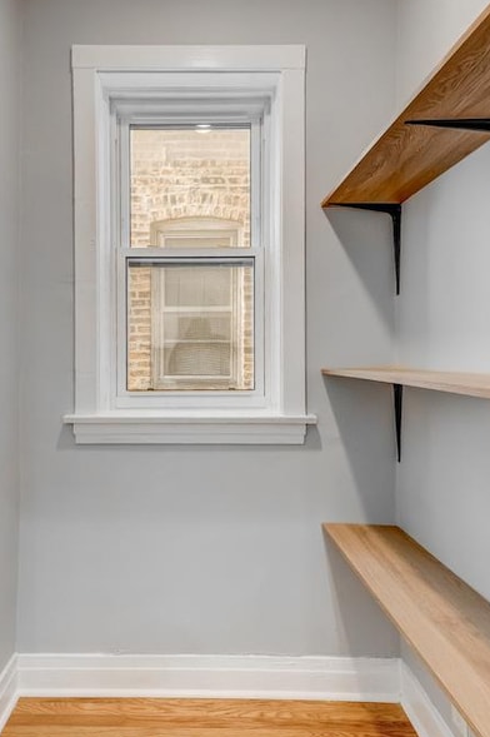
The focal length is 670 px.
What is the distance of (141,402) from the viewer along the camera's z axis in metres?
2.39

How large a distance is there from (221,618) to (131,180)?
1.56 meters

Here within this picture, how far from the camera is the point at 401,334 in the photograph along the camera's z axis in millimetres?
2243

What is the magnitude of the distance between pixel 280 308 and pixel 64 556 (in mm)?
1112

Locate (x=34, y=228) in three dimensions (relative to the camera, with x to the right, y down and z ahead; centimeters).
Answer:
(-71, -47, 222)

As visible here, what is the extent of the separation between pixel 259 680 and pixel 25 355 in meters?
1.34

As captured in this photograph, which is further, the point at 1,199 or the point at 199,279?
the point at 199,279

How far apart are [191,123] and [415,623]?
5.84 feet

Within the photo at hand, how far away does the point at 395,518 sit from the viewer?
232 centimetres

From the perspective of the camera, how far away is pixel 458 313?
179 centimetres

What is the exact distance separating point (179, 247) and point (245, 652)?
141 centimetres

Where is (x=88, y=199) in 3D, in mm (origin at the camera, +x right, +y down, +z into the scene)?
(-529, -568, 2217)

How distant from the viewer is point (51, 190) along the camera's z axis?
222 cm

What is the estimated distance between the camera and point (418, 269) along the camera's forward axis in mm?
2090

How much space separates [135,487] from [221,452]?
12.4 inches

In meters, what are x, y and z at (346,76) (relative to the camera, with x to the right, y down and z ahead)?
(0.34, -0.98, 2.26)

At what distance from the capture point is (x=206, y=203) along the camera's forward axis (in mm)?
2402

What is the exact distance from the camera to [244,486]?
90.0 inches

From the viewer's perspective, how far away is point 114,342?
2.35 meters
